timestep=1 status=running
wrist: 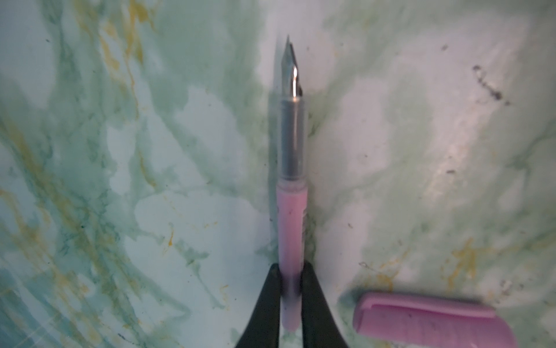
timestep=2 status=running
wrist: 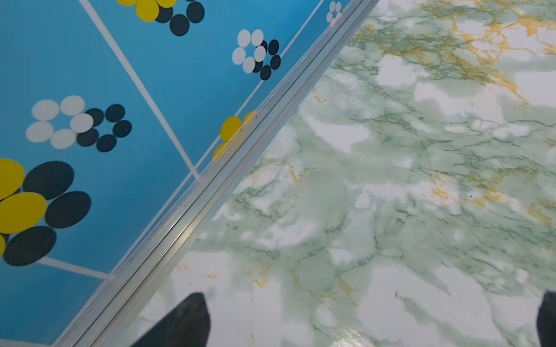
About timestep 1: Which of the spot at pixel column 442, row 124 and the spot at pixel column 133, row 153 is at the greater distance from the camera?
the spot at pixel column 133, row 153

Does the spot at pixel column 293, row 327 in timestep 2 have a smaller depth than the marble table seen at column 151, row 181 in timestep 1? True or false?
false

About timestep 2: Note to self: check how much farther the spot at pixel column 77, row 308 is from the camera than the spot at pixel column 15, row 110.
99 millimeters

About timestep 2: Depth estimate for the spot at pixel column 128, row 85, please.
300 millimeters

